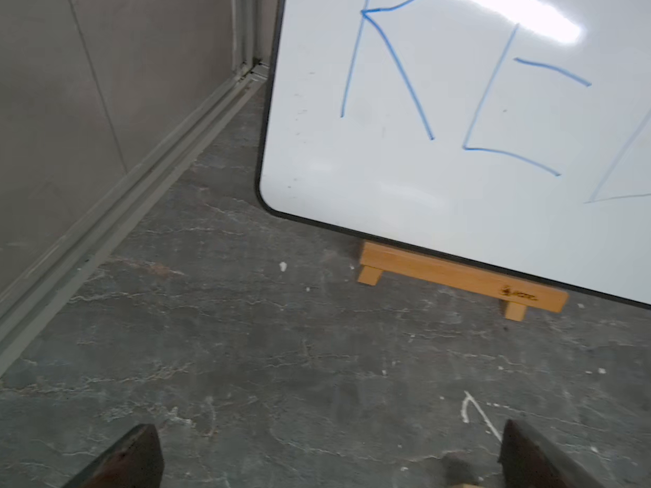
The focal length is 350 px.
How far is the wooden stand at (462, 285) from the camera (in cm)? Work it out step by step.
Physical span ≈ 18.8 cm
Edges: (360, 260), (560, 310)
Apparent span = √((560 - 360)² + (310 - 260)²) = 206 px
Distance from the camera = focal length · physical span / apparent span = 350 · 18.8 / 206 = 31.9 cm
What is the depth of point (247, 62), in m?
0.574
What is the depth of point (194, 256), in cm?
34.0
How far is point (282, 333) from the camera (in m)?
0.312
